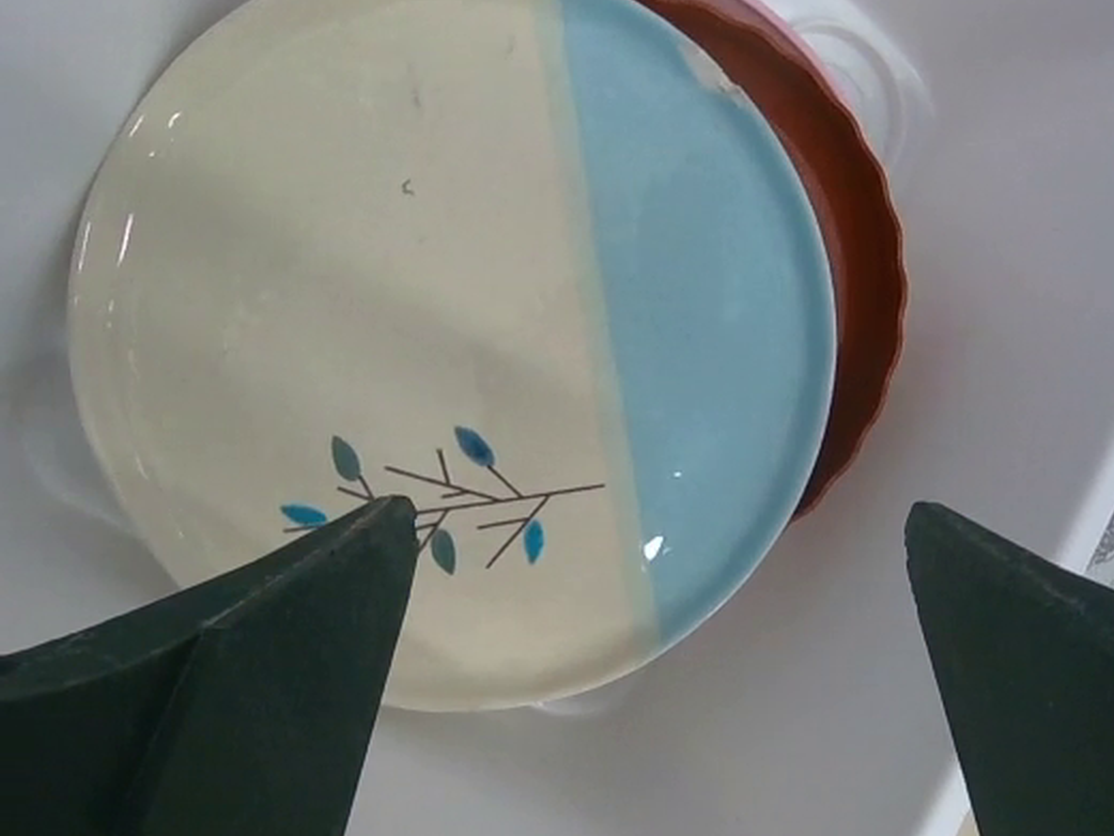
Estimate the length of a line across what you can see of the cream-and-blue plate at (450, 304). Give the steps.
Physical size ~ 20.4 cm
Edges: (124, 124), (788, 518)
Size in pixels = sqrt((788 - 124)**2 + (518 - 124)**2) = 772 px
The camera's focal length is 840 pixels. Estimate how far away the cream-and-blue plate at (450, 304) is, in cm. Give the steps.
Depth = focal length * physical size / size in pixels = 840 * 20.4 / 772 = 22.2 cm
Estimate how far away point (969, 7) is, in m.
0.301
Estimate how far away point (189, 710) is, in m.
0.081
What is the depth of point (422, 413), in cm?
23.6
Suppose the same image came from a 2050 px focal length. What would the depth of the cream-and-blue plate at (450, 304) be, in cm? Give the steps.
Depth = focal length * physical size / size in pixels = 2050 * 20.4 / 772 = 54.2 cm
